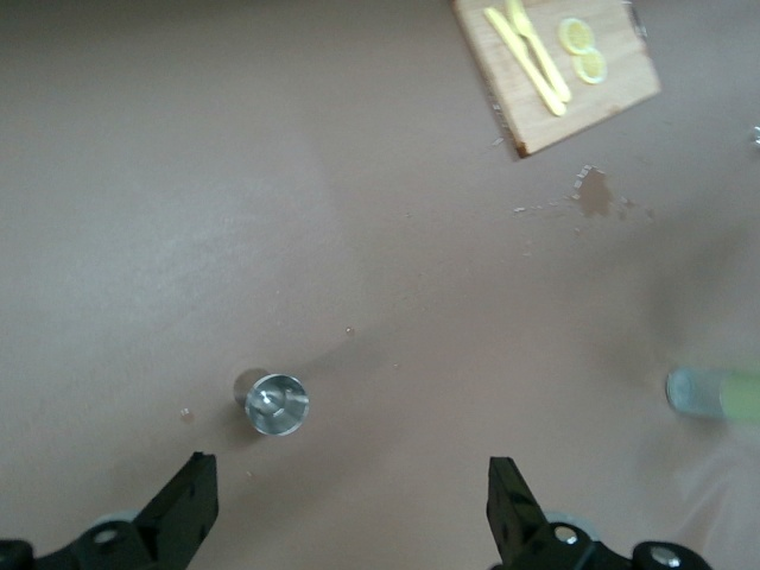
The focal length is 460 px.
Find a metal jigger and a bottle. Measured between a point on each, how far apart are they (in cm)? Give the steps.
Metal jigger: pixel (273, 400), depth ≈ 36.2 cm
Bottle: pixel (708, 392), depth ≈ 67.2 cm
Difference across the image ≈ 56.8 cm
Depth difference = 67.2 - 36.2 = 31.0 cm
Total distance = √(difference across the image² + depth difference²) = √(56.8² + 31.0²) = 64.7 cm
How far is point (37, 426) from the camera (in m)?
0.39
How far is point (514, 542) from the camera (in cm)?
11.9
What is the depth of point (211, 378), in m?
0.45
